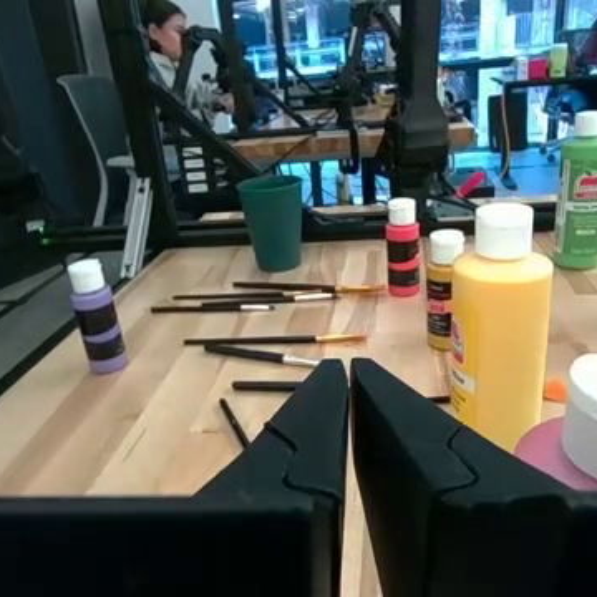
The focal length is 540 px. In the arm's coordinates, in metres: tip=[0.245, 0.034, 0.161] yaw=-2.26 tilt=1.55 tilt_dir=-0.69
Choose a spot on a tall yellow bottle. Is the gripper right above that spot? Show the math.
Tall yellow bottle: at (501, 274)
Where the gripper would land: below the image
Offset right in the image ~ 0.078 m
Offset up in the image ~ 0.150 m
Image right, in the arm's axes = (cos(yaw), sin(yaw)) = (cos(-2.26), sin(-2.26)) = (-0.636, -0.772)
Image up, in the arm's axes = (-sin(yaw), cos(yaw)) = (0.772, -0.636)
Move = offset right * image right + offset up * image up = 0.078 * (-0.636, -0.772) + 0.150 * (0.772, -0.636) = (0.066, -0.156) m
Goal = tip + move = (0.245, 0.034) + (0.066, -0.156) = (0.311, -0.122) m
Distance to move = sqrt(0.066**2 + (-0.156)**2) = 0.169 m
Lined up (within 0.02 m)? 0.169 >= 0.02, so no
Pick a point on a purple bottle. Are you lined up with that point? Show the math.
Purple bottle: at (93, 296)
Where the gripper would land: below the image
Offset right in the image ~ -0.204 m
Offset up in the image ~ 0.329 m
Image right, in the arm's axes = (cos(yaw), sin(yaw)) = (cos(-2.26), sin(-2.26)) = (-0.636, -0.772)
Image up, in the arm's axes = (-sin(yaw), cos(yaw)) = (0.772, -0.636)
Move = offset right * image right + offset up * image up = -0.204 * (-0.636, -0.772) + 0.329 * (0.772, -0.636) = (0.384, -0.052) m
Goal = tip + move = (0.245, 0.034) + (0.384, -0.052) = (0.629, -0.018) m
Distance to move = sqrt(0.384**2 + (-0.052)**2) = 0.388 m
Lined up (within 0.02 m)? 0.388 >= 0.02, so no
